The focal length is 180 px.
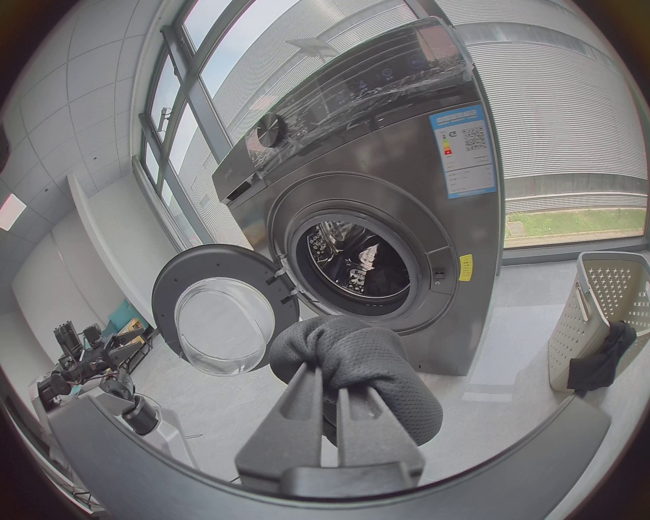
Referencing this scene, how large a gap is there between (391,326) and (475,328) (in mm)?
208

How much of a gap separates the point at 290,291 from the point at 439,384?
1.968 ft

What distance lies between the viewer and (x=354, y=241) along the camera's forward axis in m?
0.716

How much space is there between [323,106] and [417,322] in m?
0.467

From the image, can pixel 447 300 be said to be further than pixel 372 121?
Yes

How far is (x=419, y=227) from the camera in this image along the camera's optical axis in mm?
258

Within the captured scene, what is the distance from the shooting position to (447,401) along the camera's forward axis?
399 millimetres

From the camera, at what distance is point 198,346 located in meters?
0.445

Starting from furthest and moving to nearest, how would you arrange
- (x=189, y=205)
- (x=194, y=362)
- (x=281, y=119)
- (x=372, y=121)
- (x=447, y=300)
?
1. (x=189, y=205)
2. (x=194, y=362)
3. (x=447, y=300)
4. (x=281, y=119)
5. (x=372, y=121)

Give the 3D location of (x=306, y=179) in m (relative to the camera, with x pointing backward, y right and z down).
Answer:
(-0.296, -0.034, -0.143)

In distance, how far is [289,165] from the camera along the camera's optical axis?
0.945ft

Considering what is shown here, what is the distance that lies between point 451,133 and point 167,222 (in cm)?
402.2

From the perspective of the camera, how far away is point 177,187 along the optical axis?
6.279ft

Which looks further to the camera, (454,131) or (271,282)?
(271,282)

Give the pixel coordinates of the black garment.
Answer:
(366, 362)

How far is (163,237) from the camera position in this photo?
2581 millimetres

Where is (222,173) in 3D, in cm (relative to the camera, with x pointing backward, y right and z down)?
(-38.7, -26.5, -22.4)

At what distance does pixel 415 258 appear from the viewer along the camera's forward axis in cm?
29.5
